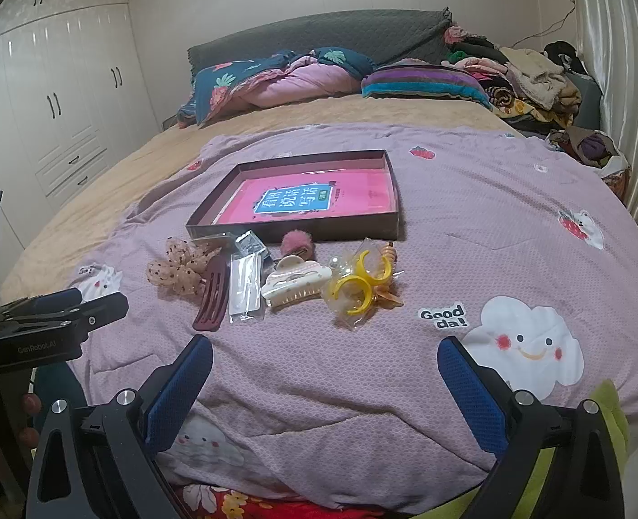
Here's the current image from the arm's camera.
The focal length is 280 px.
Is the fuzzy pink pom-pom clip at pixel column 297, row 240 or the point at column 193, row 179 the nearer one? The fuzzy pink pom-pom clip at pixel column 297, row 240.
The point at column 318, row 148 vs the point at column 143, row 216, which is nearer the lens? The point at column 143, row 216.
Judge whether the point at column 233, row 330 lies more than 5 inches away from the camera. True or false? True.
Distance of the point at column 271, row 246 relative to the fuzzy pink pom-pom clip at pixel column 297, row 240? About 2.4 inches.
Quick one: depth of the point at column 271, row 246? About 14.4 inches.
